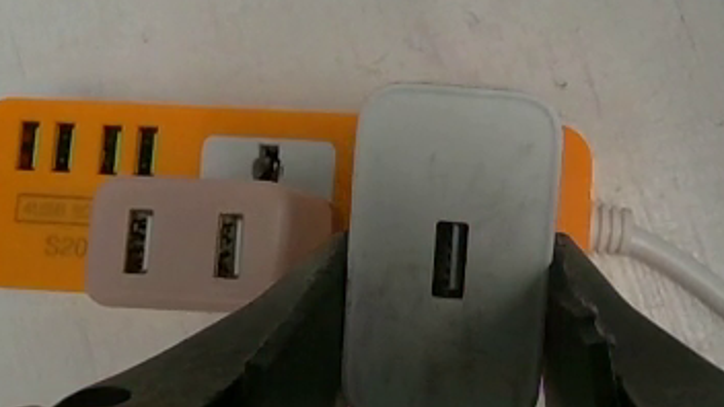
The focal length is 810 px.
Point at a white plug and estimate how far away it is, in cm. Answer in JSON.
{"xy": [449, 260], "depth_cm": 12.3}
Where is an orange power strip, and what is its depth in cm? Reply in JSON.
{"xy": [31, 243], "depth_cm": 20.1}
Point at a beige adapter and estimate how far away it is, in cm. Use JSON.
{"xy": [196, 239], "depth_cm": 15.4}
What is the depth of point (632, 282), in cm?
22.4
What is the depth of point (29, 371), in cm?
22.9
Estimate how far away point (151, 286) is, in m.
0.153
